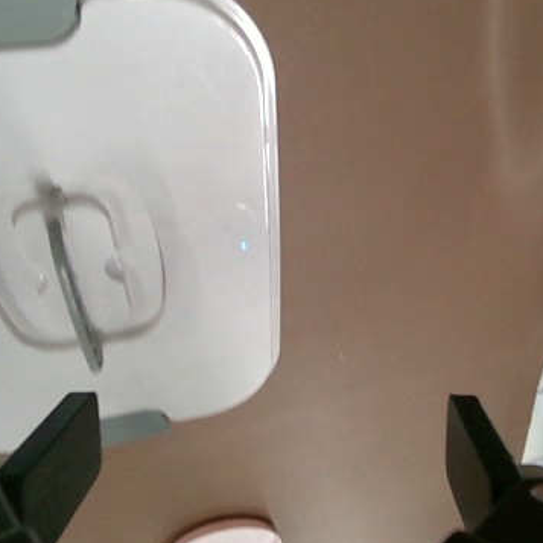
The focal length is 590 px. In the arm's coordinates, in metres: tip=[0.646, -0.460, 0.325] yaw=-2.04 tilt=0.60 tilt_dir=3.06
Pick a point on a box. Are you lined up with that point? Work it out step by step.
Box: at (183, 137)
Going straight down, the gripper lands at: (199, 130)
Error right in the image: about -0.008 m
Error up in the image: about -0.003 m
Image right, in the arm's axes = (cos(yaw), sin(yaw)) = (cos(-2.04), sin(-2.04)) = (-0.452, -0.892)
Image up, in the arm's axes = (-sin(yaw), cos(yaw)) = (0.892, -0.452)
Move = error right * image right + error up * image up = -0.008 * (-0.452, -0.892) + (-0.003) * (0.892, -0.452) = (0.001, 0.008) m
Goal = tip + move = (0.646, -0.460) + (0.001, 0.008) = (0.647, -0.452) m
Distance to move = sqrt(0.001^2 + 0.008^2) = 0.008 m
Lined up (within 0.02 m)? 0.008 < 0.02, so yes
